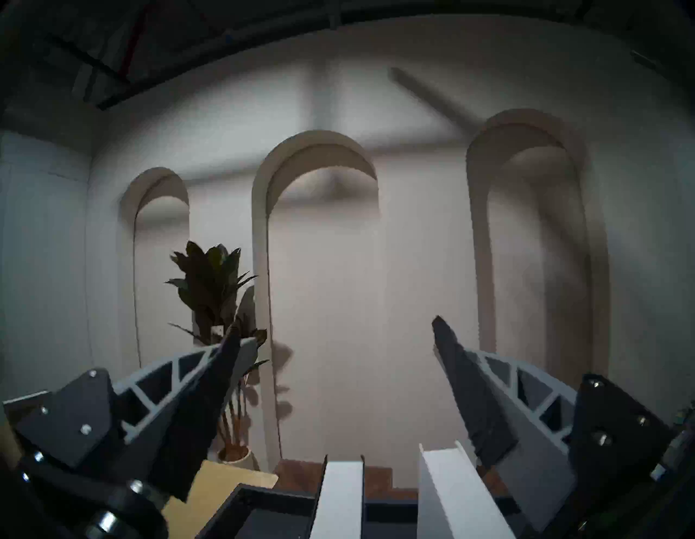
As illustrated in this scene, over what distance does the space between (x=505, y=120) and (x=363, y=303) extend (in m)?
1.424

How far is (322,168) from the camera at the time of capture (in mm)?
1758

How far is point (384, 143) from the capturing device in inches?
58.57

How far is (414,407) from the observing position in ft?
4.641

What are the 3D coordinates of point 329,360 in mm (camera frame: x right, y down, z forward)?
(-96, 590, 1716)

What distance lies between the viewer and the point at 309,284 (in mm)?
1756

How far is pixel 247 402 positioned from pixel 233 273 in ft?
2.729

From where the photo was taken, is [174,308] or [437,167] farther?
[174,308]

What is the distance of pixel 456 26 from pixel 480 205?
1202 millimetres

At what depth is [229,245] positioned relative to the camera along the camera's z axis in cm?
166.2

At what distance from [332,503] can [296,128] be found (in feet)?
5.883

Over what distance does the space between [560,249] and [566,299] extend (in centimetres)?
30.5

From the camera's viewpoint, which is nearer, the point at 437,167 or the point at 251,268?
the point at 437,167

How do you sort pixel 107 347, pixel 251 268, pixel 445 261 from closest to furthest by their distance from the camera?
pixel 445 261
pixel 251 268
pixel 107 347

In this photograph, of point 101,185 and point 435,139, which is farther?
point 101,185

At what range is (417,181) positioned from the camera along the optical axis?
1446 mm

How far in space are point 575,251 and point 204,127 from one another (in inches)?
101.94

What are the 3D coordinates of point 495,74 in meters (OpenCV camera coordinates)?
(0.911, -1.179, 1.365)

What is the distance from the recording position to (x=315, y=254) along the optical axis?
5.751 ft

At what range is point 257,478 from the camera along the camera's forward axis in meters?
0.638

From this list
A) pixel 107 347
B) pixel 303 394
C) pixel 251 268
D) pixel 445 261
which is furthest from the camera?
pixel 107 347

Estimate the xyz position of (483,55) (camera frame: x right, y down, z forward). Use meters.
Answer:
(0.861, -1.332, 1.378)

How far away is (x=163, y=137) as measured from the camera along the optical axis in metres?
1.811
